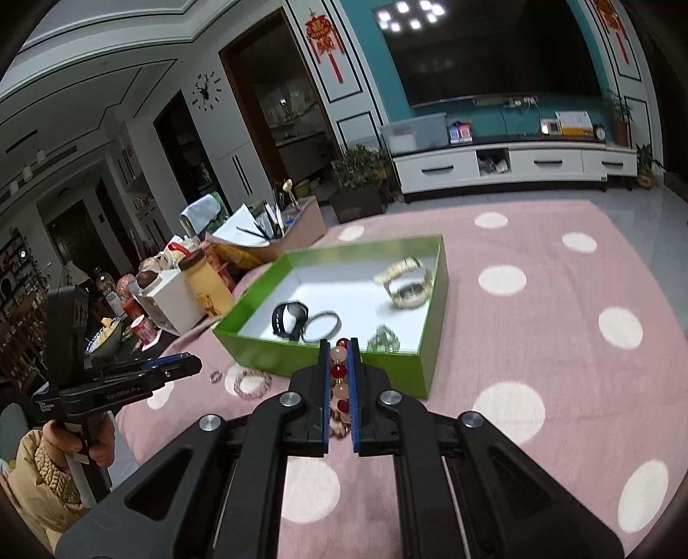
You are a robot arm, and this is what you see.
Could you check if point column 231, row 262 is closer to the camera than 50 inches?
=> Yes.
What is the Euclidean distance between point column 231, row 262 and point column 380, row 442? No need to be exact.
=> Approx. 24 inches.
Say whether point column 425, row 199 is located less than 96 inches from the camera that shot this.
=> Yes.
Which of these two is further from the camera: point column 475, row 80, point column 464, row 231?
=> Point column 475, row 80.
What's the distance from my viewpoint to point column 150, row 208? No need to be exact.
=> Approx. 123 inches.
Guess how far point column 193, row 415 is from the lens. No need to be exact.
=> Approx. 12 inches.
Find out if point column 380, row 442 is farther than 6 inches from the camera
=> No.
